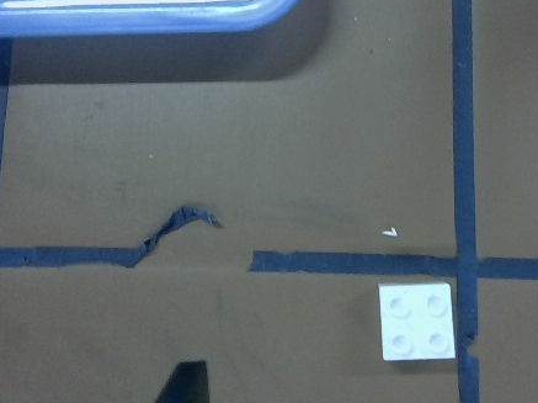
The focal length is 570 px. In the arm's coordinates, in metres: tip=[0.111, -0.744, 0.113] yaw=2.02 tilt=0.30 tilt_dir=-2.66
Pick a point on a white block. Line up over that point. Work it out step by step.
White block: at (415, 311)
Going straight down, the gripper lands at: (367, 334)
Gap right in the image ≈ 0.020 m
Gap up in the image ≈ 0.011 m
Image right, in the arm's axes = (cos(yaw), sin(yaw)) = (cos(2.02), sin(2.02)) = (-0.434, 0.901)
Image up, in the arm's axes = (-sin(yaw), cos(yaw)) = (-0.901, -0.434)
Move = gap right · image right + gap up · image up = 0.020 · (-0.434, 0.901) + 0.011 · (-0.901, -0.434) = (-0.019, 0.013) m
Target = tip + move = (0.111, -0.744) + (-0.019, 0.013) = (0.092, -0.731) m
Length of the move = √((-0.019)² + 0.013²) = 0.023 m
Lined up to begin with (within 0.02 m)? 0.023 ≥ 0.02, so no
